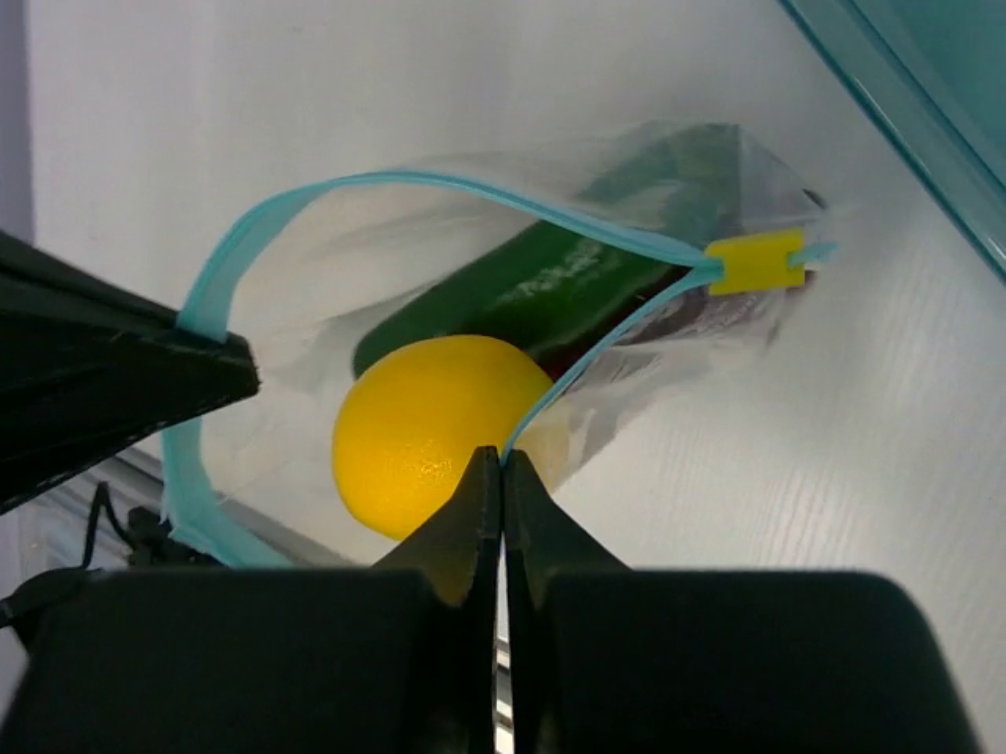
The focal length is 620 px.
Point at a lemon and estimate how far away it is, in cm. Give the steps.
Position in the image: (448, 396)
Edges: (342, 500), (501, 341)
Apparent span = √((501 - 342)² + (500 - 341)²) = 225 px
Actual span ≈ 6.7 cm
Depth = focal length · actual span / apparent span = 620 · 6.7 / 225 = 18.5 cm
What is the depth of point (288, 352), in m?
0.408
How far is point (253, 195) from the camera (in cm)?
42.5
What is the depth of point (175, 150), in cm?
45.7
